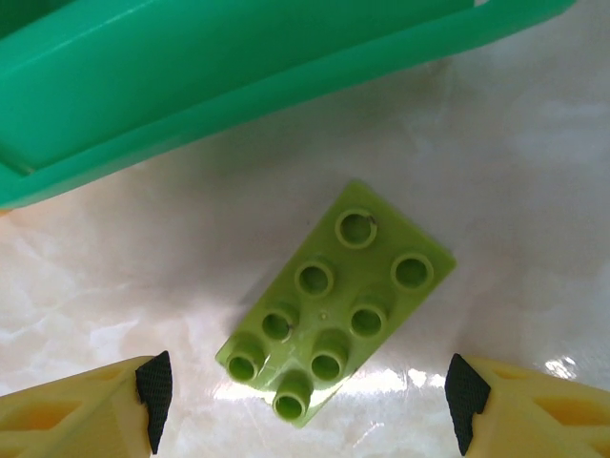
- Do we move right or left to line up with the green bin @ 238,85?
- Left, judging by the image.
